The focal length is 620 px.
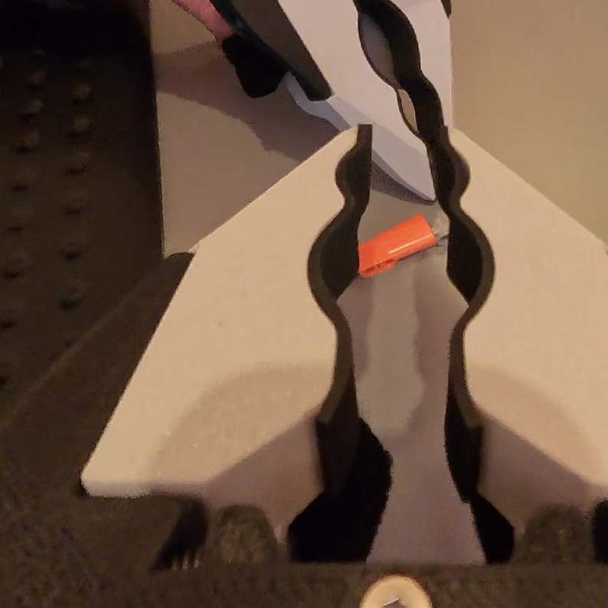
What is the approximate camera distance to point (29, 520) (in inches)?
2.74

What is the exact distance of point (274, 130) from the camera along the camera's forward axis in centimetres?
28.5

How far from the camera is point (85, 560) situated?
0.217 ft

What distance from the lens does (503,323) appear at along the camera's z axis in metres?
0.080

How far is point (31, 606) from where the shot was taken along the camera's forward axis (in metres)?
0.064

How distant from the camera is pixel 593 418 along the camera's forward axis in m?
0.069

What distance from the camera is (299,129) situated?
0.927ft
